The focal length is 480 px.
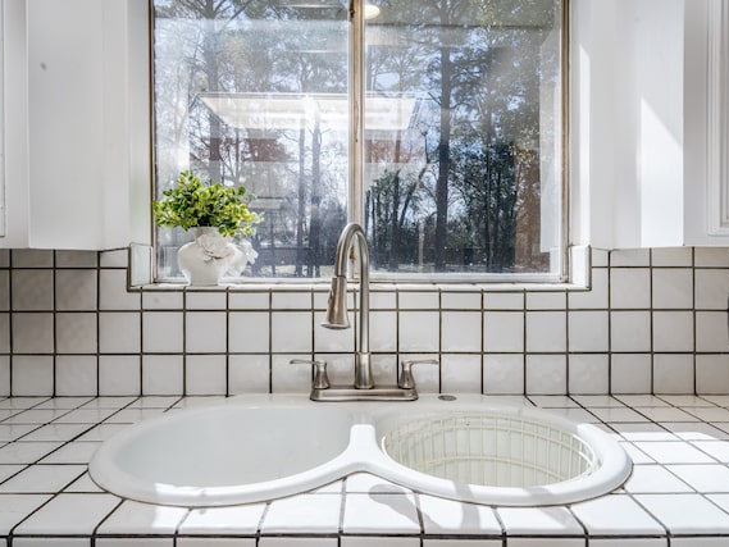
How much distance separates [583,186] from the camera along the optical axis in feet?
4.21

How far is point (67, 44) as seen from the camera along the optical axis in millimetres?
1085

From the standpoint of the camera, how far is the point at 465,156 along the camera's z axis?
1367 mm

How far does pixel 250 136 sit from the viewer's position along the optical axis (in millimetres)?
1391

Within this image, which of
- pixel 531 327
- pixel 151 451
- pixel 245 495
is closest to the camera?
pixel 245 495

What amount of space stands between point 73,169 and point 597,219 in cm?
129

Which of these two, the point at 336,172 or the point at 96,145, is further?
the point at 336,172

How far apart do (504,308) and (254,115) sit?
2.90 feet

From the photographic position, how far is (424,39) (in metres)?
1.36

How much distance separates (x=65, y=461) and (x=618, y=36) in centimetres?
155

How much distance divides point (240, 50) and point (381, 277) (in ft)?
2.52

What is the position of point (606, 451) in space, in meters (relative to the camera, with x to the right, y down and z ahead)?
(0.43, 0.31, 0.83)

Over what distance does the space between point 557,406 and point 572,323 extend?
0.76 feet

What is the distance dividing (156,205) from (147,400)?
19.9 inches

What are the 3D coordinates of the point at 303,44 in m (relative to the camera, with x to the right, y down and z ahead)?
(-0.18, -0.66, 1.38)

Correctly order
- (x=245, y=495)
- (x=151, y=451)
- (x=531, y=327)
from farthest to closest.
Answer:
(x=531, y=327)
(x=151, y=451)
(x=245, y=495)

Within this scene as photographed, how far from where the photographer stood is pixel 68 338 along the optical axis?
1247mm

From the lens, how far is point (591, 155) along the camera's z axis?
1249 mm

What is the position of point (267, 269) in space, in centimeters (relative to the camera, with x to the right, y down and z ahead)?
(-28, -1, 139)

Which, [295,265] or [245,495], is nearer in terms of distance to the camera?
[245,495]

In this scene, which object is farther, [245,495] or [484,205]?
[484,205]

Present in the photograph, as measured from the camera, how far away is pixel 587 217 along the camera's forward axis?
1264mm

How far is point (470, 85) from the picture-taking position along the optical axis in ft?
4.47
